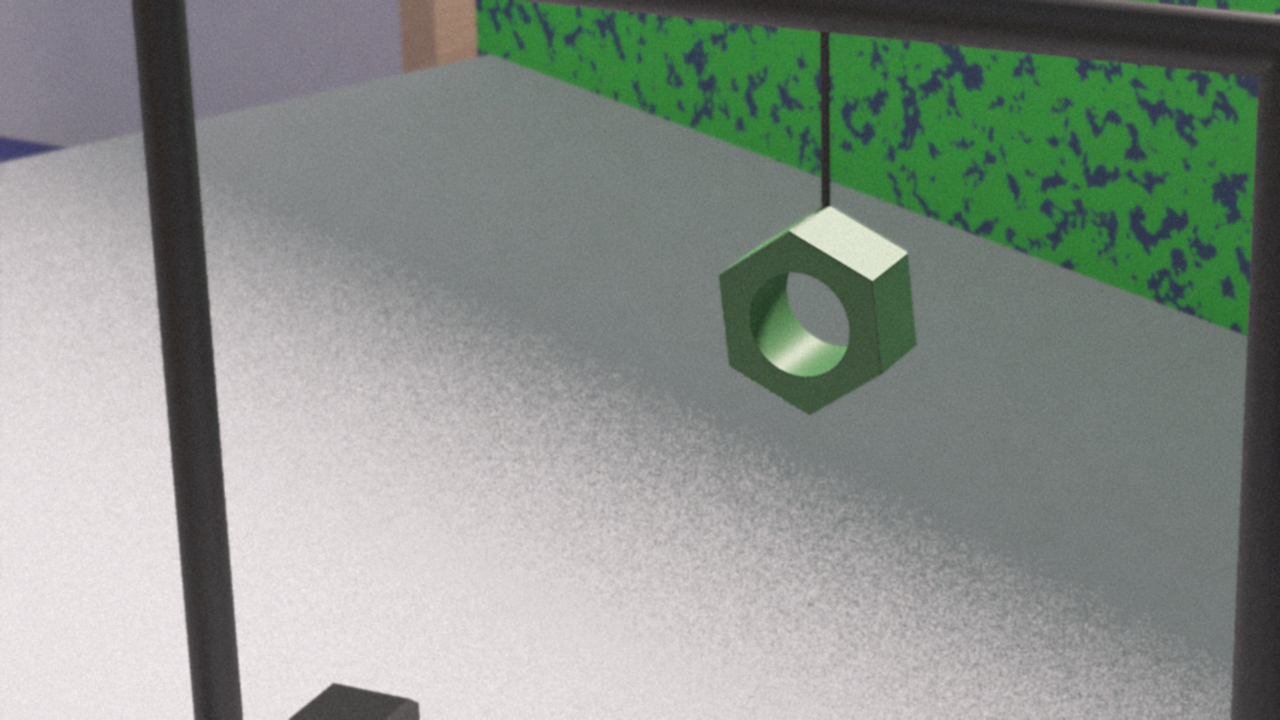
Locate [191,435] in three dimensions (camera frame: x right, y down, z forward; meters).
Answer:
(-0.116, 0.020, 0.839)

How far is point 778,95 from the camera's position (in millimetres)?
1438

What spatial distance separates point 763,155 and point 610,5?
0.719 metres

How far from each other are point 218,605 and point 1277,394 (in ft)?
0.990

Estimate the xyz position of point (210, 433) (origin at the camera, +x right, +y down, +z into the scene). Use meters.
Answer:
(-0.112, 0.019, 0.842)

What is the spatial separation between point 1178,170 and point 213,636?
0.519 meters

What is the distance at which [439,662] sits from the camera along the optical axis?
99.5 centimetres

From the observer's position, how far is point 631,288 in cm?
130.1

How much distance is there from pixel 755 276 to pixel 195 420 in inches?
7.11

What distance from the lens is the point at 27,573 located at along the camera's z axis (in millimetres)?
1063

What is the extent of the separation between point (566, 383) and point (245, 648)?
0.774ft

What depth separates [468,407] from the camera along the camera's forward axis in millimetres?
1188

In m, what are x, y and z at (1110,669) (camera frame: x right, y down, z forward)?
(0.142, 0.094, 0.978)

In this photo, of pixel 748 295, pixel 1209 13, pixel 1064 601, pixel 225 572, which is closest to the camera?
pixel 1209 13

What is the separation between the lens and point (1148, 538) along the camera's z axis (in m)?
1.065

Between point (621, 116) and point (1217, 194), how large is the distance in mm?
375

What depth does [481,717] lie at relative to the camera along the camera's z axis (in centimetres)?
96.0

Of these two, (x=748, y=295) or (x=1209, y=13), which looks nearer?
(x=1209, y=13)

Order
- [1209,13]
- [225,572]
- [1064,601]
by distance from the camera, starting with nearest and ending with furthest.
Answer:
[1209,13] → [225,572] → [1064,601]

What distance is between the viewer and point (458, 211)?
4.585 ft

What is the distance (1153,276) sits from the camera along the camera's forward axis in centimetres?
126.7

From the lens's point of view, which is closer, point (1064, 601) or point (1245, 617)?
point (1245, 617)

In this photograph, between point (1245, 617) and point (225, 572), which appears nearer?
point (1245, 617)
